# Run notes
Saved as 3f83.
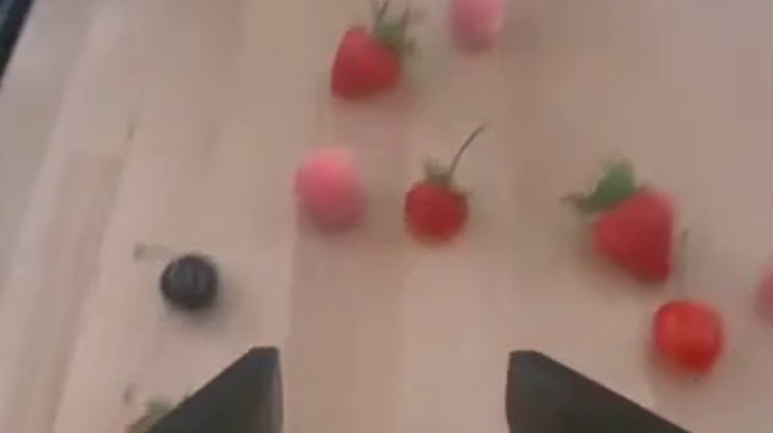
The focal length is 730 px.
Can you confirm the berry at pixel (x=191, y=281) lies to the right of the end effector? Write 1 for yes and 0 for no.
0
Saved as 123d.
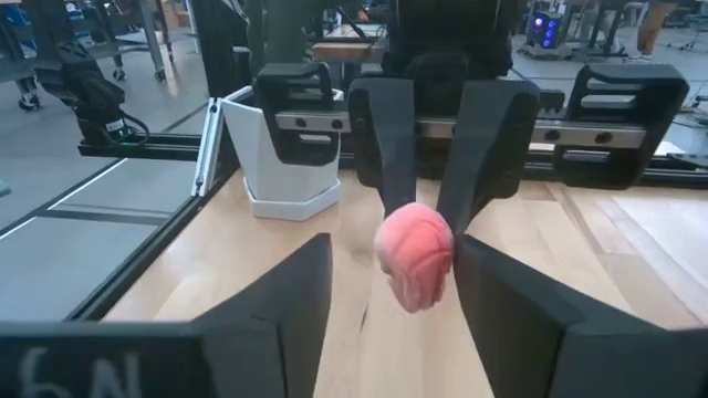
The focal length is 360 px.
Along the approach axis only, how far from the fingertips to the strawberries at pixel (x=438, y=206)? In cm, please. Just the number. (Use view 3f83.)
19.7
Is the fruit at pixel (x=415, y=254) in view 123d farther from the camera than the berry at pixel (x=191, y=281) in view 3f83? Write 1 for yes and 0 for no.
0
